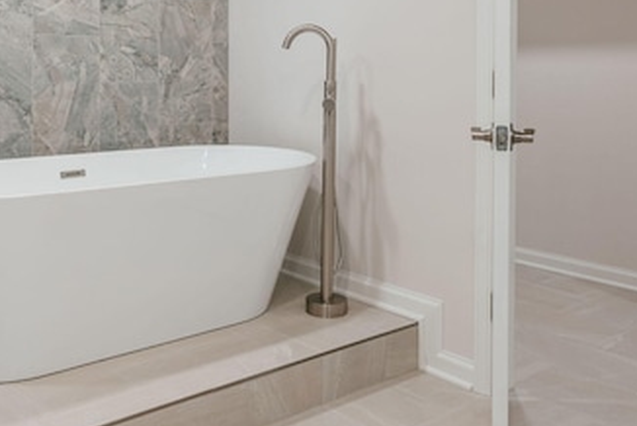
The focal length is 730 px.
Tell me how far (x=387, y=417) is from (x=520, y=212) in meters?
2.32

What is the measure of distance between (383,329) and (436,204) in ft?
1.69

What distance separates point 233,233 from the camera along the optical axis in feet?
8.80

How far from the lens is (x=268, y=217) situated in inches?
109

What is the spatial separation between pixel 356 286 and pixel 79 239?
4.40ft

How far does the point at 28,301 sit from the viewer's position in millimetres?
2200

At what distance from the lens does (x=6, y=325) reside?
2.19 meters

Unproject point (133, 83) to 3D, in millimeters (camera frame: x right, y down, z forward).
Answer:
(-889, -624, 3406)

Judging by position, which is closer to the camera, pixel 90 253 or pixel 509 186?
pixel 509 186

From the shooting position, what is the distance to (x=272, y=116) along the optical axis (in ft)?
11.7

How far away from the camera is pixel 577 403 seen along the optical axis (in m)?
2.73

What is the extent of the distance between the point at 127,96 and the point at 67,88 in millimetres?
310

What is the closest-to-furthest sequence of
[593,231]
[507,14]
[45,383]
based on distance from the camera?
[507,14]
[45,383]
[593,231]

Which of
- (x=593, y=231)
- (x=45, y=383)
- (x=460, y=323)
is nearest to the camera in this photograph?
(x=45, y=383)

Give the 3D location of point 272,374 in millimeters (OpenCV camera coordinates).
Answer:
(-156, 520, 2437)

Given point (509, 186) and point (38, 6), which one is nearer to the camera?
point (509, 186)

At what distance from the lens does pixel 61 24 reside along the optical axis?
312cm

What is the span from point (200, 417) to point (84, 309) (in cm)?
51

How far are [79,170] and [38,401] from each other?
4.04 feet

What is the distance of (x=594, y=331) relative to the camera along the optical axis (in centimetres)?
344

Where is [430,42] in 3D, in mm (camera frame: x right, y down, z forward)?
(423, -653, 2789)

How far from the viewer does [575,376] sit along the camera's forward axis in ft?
9.69

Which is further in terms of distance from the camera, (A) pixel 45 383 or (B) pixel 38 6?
(B) pixel 38 6
